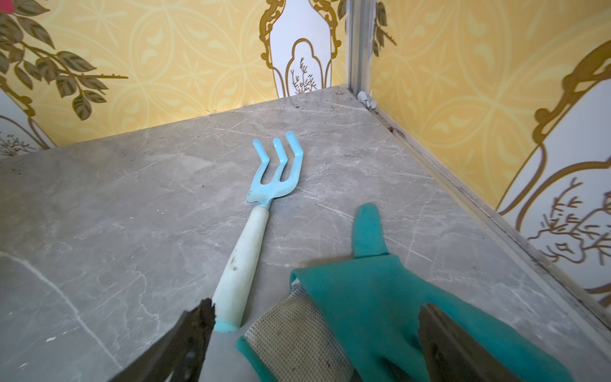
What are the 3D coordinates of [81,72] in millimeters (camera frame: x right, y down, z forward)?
(-394, -191, 367)

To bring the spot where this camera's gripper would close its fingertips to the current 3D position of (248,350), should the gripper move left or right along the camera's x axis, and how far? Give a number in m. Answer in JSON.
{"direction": "left", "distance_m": 0.040}

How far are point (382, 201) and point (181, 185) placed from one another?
10.18 inches

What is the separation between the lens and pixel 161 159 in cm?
33.4

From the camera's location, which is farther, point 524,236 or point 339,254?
point 524,236

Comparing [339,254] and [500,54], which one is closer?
[339,254]

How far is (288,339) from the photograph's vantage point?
0.456 feet

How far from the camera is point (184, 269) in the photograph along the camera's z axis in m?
0.202

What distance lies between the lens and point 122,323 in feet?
0.574

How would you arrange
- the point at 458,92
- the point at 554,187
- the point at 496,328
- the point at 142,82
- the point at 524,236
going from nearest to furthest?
1. the point at 496,328
2. the point at 554,187
3. the point at 524,236
4. the point at 458,92
5. the point at 142,82

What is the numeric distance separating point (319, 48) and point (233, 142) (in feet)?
0.835

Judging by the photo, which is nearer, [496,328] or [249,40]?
[496,328]

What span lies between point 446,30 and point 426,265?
0.286 meters

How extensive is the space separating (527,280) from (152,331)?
12.03 inches

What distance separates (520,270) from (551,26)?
204mm

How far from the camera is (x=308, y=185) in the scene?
0.871 ft

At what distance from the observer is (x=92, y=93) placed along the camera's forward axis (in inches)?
15.31

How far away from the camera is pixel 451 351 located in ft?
0.238

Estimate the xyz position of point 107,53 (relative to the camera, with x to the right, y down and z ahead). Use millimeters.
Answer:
(-346, -219, 363)

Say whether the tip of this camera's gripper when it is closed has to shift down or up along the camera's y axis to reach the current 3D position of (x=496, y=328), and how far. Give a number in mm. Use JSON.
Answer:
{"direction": "down", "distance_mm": 32}

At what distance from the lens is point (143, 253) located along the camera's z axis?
219 millimetres

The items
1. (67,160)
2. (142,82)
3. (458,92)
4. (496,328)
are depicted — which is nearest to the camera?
(496,328)

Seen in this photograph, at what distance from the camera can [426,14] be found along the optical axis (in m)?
0.303

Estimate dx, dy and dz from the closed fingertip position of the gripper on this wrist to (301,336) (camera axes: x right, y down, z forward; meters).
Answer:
(-0.007, 0.038, 0.045)

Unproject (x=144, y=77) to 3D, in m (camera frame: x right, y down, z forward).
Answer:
(-0.311, -0.199, 0.398)

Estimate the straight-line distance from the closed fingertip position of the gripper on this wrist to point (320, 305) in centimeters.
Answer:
5.8

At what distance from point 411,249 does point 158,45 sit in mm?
497
